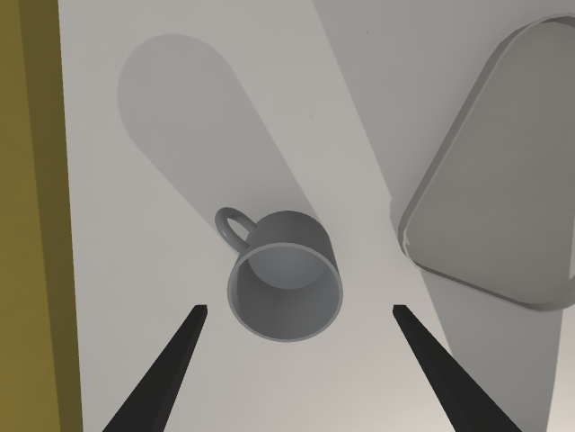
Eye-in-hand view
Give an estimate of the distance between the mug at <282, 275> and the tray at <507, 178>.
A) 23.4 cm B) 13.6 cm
A
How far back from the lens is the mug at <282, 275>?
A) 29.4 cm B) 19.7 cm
A
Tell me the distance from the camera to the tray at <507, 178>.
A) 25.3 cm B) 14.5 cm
A
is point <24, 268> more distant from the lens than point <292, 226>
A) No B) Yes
B
